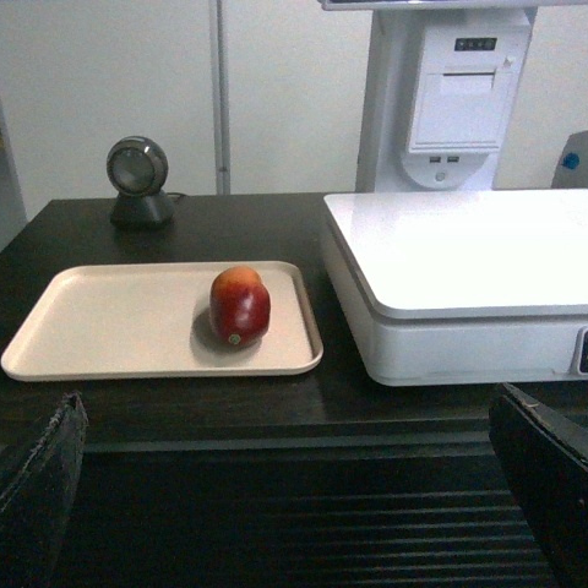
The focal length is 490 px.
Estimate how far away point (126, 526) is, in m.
0.432
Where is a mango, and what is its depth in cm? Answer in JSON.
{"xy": [241, 306], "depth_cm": 45.5}
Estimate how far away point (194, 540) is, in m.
0.441
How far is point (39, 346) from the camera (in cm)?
49.1
